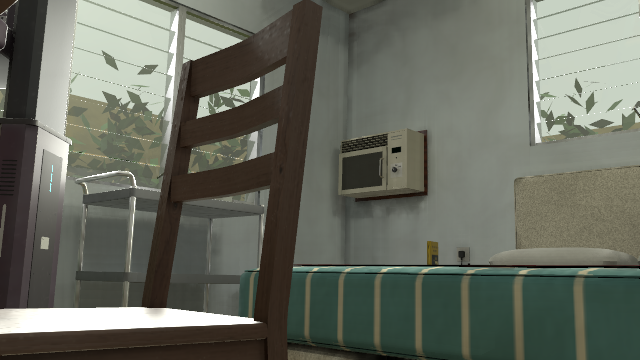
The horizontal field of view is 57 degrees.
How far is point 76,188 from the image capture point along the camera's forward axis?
2827mm

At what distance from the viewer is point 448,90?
147.39 inches

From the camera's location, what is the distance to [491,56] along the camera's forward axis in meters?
3.561

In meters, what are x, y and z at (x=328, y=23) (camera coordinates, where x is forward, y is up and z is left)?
(4.282, 1.140, -0.062)

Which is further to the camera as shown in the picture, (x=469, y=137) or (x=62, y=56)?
(x=469, y=137)

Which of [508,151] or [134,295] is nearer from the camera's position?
[134,295]

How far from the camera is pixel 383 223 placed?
12.995 ft

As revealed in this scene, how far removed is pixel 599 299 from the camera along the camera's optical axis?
107.7cm

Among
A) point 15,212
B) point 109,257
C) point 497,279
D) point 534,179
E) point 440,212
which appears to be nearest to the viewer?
point 497,279

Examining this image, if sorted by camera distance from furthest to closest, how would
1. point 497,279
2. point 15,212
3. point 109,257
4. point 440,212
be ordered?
1. point 440,212
2. point 109,257
3. point 15,212
4. point 497,279

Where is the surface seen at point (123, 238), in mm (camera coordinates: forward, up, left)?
(2975, -296, 995)

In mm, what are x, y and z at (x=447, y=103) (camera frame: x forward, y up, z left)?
(3735, 486, -810)

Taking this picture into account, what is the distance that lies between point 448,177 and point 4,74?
8.538 ft

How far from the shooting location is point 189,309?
10.537 ft

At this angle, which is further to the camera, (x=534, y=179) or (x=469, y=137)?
(x=469, y=137)

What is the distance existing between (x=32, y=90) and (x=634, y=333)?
1501mm

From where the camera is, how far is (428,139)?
379.9cm

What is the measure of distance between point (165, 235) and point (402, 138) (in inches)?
107.29

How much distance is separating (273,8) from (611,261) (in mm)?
2567

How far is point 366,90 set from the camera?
166.65 inches

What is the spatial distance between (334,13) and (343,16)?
0.100 m

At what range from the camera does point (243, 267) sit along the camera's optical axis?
11.504 ft

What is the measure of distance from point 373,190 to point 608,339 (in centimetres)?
274.3
